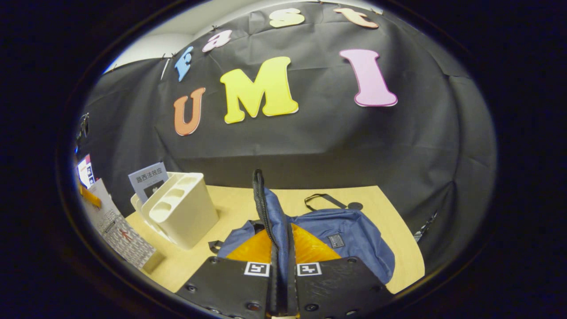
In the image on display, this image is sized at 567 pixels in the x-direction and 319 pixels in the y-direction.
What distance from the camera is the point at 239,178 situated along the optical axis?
25.60 inches

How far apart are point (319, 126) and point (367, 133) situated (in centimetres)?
18.2

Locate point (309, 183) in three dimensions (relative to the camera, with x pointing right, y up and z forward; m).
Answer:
(0.108, -0.097, 0.581)

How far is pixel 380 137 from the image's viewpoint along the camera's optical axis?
42.1 cm

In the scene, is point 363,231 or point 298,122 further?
point 298,122

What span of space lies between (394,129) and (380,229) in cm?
38.8

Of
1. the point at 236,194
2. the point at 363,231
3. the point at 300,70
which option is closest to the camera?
the point at 363,231

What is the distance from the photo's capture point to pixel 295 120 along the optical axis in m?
0.505

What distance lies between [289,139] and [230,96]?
0.372 meters

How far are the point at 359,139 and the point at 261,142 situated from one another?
382 mm

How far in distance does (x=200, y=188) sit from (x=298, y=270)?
1.327 ft

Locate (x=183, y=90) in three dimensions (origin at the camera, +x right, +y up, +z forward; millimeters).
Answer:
(-661, 540, 630)

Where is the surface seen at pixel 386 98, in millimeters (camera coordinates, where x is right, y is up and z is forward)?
(356, 253, 343)

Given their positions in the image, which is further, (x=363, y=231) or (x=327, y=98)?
(x=327, y=98)

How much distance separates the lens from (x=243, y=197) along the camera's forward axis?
57.8cm

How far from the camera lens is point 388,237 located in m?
0.251

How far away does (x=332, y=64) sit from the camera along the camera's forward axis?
1.295 feet

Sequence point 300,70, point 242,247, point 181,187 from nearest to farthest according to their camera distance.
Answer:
point 242,247, point 181,187, point 300,70

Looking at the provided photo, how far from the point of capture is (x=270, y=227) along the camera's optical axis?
0.353 feet

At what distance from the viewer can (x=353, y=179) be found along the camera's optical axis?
534mm

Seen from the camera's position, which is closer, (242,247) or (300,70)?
(242,247)

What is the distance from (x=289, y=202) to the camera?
51.4 centimetres

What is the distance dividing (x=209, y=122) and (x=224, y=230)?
1.887ft
